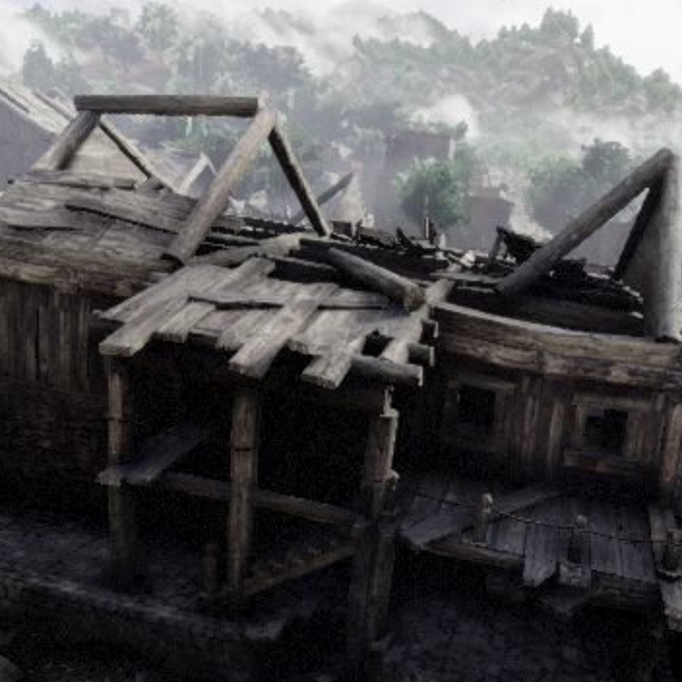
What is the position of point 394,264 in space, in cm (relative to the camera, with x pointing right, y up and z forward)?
(161, 201, 1792)

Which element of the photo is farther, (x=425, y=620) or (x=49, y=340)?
(x=49, y=340)

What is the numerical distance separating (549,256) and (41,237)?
33.8 feet

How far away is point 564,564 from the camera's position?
8911 millimetres

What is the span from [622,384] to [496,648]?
17.3 feet

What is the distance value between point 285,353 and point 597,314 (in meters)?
6.95

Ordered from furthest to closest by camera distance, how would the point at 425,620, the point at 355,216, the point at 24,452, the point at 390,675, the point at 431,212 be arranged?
the point at 431,212, the point at 355,216, the point at 24,452, the point at 425,620, the point at 390,675

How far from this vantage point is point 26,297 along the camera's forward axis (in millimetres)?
13919

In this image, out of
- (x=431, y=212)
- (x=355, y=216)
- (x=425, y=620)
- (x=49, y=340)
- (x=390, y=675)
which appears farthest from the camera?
(x=431, y=212)

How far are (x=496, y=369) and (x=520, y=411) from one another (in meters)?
0.91

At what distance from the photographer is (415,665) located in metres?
9.81

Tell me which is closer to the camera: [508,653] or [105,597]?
[508,653]

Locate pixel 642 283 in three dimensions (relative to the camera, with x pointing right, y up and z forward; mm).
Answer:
(6849, 1272, 13652)

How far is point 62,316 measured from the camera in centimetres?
1374

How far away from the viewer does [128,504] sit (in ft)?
37.5

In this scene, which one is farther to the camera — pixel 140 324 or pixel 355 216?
pixel 355 216

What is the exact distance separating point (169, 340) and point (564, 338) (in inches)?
256

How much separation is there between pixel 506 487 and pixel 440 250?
1026cm

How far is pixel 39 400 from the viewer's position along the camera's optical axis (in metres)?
14.2

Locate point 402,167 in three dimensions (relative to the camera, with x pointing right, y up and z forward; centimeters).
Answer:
(565, 1426, 5602)

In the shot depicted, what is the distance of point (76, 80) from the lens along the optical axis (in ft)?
269

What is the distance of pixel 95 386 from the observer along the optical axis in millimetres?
13806

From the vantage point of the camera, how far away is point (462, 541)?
9388mm
